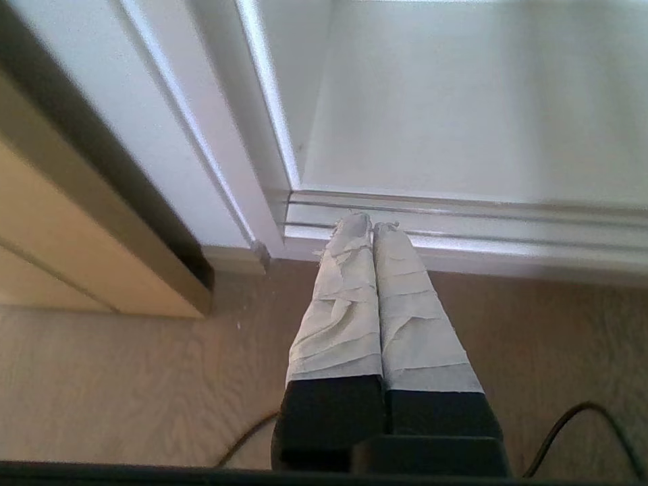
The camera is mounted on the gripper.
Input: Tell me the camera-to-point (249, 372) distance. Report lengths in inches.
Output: 28.2
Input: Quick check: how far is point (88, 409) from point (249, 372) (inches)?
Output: 10.5
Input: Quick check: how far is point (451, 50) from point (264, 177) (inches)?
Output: 21.5
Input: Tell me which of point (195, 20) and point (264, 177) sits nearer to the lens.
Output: point (195, 20)
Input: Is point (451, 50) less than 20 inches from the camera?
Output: No.
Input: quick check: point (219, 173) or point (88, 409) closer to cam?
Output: point (219, 173)
